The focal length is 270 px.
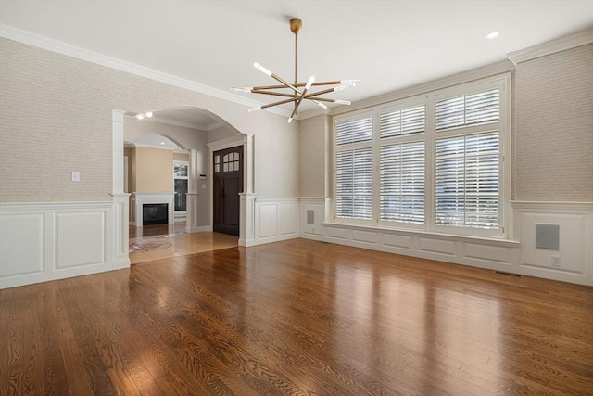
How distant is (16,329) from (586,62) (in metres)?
6.58

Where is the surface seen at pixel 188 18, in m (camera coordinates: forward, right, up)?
(3.00, -1.20, 2.00)

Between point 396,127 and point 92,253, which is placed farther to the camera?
point 396,127

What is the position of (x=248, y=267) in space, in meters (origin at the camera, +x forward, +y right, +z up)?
(4.10, -0.73, -1.06)

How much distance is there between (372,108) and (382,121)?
1.16ft

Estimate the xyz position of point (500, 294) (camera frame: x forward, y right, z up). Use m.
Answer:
(3.02, 2.29, -1.08)

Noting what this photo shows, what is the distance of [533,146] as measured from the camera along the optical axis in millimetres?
3656

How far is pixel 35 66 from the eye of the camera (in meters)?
3.37

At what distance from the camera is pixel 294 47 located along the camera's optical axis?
3594 mm

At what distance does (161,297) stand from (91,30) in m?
3.25

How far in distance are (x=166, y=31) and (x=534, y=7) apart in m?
4.08

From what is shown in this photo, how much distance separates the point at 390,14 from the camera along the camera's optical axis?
294 centimetres

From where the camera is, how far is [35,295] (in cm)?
297

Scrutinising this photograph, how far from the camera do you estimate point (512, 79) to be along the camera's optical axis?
391 centimetres

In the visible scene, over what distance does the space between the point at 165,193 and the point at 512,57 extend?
391 inches

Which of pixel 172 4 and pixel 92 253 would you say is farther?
pixel 92 253

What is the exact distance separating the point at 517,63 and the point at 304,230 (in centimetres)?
491

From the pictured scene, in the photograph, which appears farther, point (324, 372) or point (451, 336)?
point (451, 336)

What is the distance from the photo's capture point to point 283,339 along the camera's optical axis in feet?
6.79

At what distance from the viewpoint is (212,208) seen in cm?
805

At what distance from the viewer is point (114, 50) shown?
12.1 ft

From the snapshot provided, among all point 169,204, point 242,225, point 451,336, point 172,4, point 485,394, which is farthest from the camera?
point 169,204

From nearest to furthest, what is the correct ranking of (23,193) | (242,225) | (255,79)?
1. (23,193)
2. (255,79)
3. (242,225)
